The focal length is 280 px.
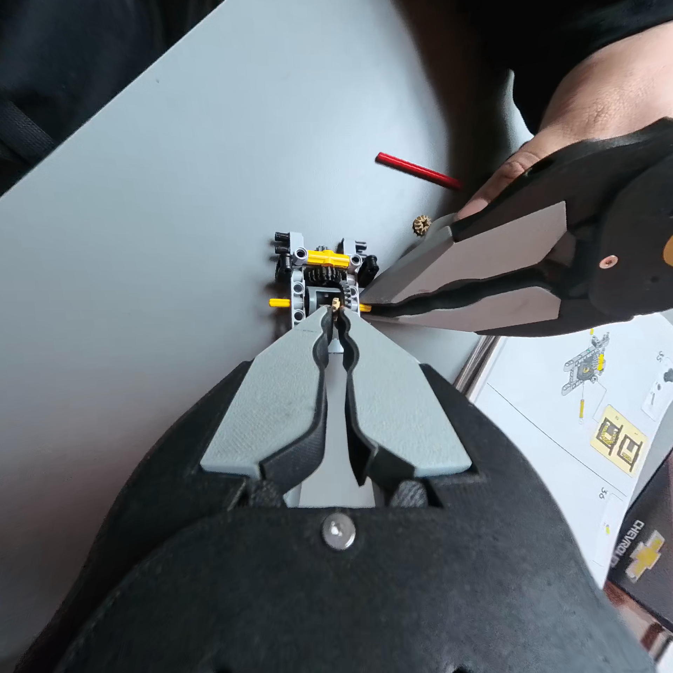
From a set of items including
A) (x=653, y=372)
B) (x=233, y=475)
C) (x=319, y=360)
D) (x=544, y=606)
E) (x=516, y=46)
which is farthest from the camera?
(x=653, y=372)

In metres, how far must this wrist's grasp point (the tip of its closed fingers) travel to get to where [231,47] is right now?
0.159

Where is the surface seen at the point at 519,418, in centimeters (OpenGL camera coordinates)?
(13.6, -6.1, -21.0)

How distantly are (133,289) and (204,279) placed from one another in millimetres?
36

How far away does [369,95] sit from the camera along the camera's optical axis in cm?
17.9

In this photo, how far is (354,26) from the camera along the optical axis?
0.174 m

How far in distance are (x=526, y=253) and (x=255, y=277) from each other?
13.9 centimetres

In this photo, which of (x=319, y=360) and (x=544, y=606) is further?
(x=319, y=360)

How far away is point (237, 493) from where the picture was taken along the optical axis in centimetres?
5.9

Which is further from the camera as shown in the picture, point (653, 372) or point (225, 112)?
point (653, 372)

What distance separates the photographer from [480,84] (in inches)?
7.76

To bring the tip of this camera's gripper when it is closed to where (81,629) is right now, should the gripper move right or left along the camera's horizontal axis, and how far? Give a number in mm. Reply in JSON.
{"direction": "left", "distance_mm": 38}

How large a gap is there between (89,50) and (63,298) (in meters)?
0.141

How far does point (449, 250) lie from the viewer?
129 millimetres

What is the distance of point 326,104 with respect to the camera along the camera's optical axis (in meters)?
0.173

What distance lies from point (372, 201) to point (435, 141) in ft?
0.207

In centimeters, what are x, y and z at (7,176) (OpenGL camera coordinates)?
(-16.9, 8.2, -14.5)

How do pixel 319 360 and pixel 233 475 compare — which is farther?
pixel 319 360

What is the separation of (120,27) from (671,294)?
0.324 meters

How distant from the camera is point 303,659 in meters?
0.037

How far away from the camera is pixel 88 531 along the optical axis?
0.497ft

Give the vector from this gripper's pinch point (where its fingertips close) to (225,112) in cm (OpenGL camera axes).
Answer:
(-6.2, 11.2, -0.6)

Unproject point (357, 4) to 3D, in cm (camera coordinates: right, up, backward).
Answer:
(1.3, 20.5, -17.4)

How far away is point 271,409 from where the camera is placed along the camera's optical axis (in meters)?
0.079

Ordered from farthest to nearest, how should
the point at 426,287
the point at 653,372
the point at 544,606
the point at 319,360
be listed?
the point at 653,372
the point at 426,287
the point at 319,360
the point at 544,606

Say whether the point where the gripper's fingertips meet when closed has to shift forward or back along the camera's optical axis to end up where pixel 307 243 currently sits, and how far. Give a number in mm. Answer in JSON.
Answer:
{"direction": "forward", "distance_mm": 21}

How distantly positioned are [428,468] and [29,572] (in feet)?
0.714
